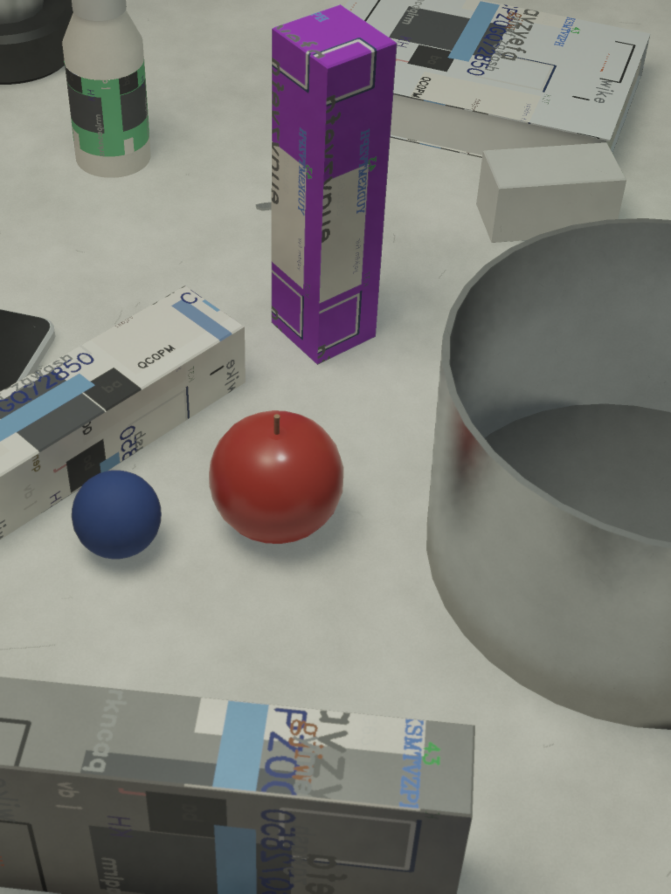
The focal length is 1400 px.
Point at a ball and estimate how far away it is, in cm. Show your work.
Location: (116, 514)
Opposite edges: (72, 514), (161, 514)
Apparent size = 161 - 72 = 89 px
Physical size: about 3.9 cm
Depth = focal length * physical size / apparent size = 1400 * 3.9 / 89 = 61.3 cm
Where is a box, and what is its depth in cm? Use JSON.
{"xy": [328, 178], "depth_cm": 64.5}
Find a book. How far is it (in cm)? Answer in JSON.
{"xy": [505, 74], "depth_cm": 87.5}
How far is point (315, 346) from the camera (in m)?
0.72
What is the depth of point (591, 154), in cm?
80.4
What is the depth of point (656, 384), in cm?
69.6
